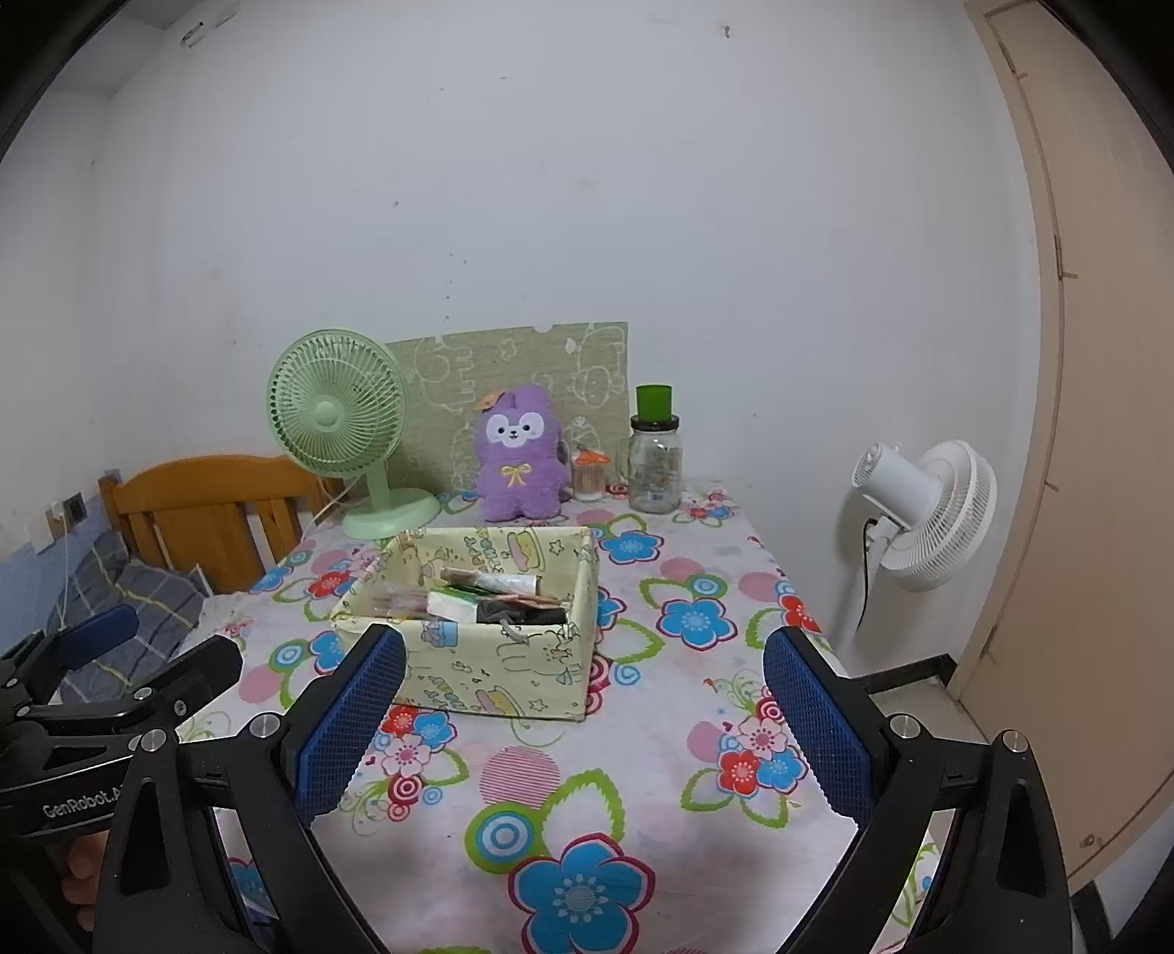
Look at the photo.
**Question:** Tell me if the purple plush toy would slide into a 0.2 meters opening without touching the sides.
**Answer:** Yes.

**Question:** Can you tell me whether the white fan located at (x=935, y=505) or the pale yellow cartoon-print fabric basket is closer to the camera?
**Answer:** The pale yellow cartoon-print fabric basket.

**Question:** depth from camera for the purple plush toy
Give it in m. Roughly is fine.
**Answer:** Around 0.67 meters.

